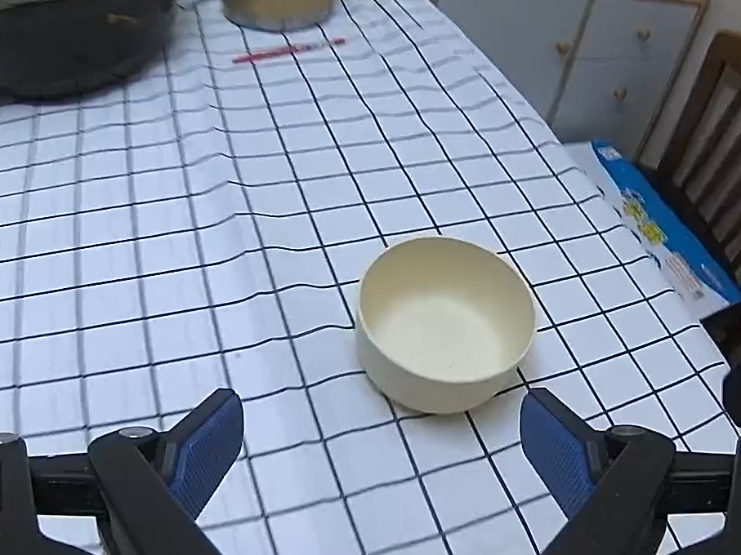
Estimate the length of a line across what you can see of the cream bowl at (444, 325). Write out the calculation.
Physical size ≈ 11.6 cm
Edges: (446, 237), (446, 415)
Apparent size = 415 − 237 = 178 px
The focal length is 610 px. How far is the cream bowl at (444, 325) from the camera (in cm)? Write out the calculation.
Depth = focal length × physical size / apparent size = 610 × 11.6 / 178 = 39.8 cm
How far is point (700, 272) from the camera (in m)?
0.935
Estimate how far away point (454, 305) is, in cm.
41.4
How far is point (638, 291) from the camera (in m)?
0.468
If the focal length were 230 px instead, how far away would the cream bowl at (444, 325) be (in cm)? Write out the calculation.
Depth = focal length × physical size / apparent size = 230 × 11.6 / 178 = 15.0 cm
